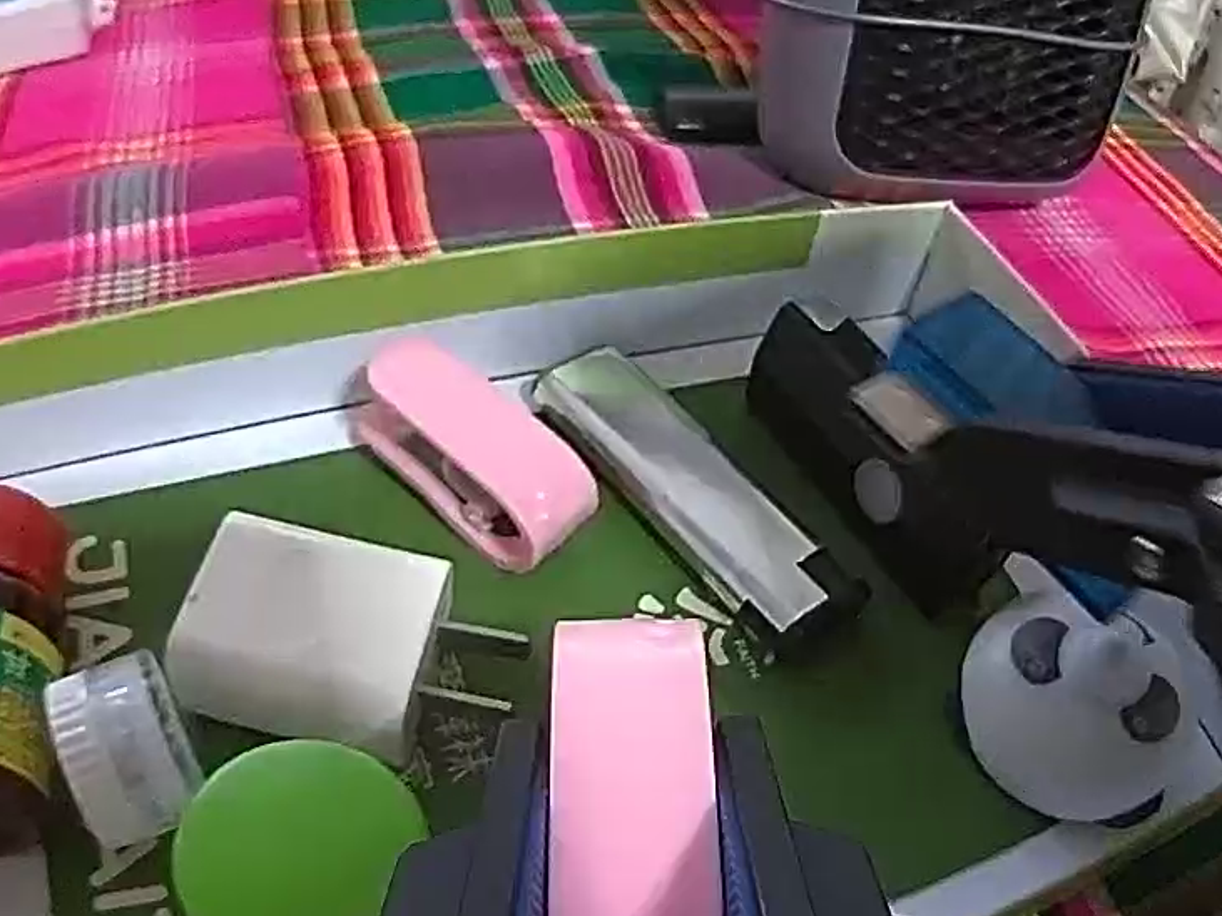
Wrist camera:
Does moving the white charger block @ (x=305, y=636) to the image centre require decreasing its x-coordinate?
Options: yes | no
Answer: no
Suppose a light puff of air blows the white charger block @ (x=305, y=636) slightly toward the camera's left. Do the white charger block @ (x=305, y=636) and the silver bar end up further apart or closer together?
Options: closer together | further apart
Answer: further apart
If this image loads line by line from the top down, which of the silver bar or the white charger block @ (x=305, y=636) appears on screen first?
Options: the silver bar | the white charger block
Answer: the silver bar
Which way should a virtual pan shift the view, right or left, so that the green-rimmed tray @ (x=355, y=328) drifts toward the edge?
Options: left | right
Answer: right
